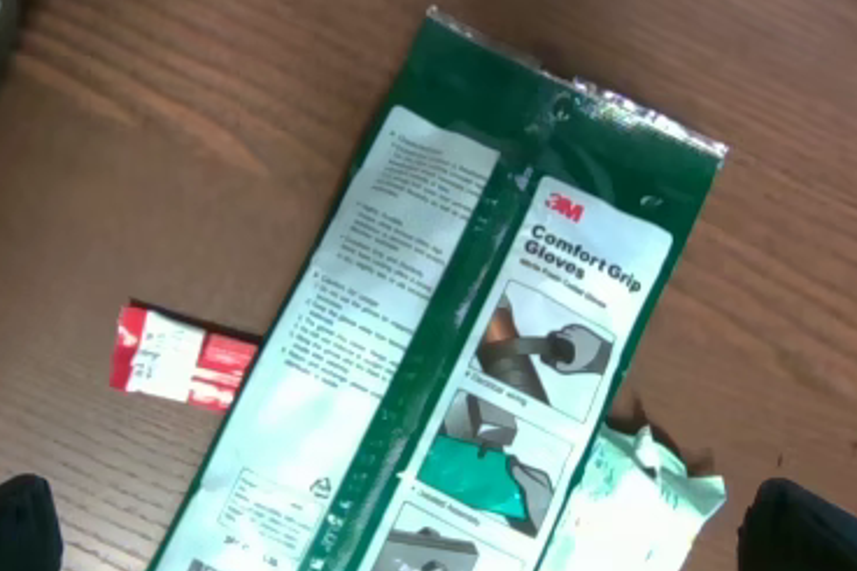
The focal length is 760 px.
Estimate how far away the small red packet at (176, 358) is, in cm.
30.3
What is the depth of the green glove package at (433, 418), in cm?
29.2
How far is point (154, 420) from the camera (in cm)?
30.4
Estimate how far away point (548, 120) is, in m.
0.316
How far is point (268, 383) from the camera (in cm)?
29.3
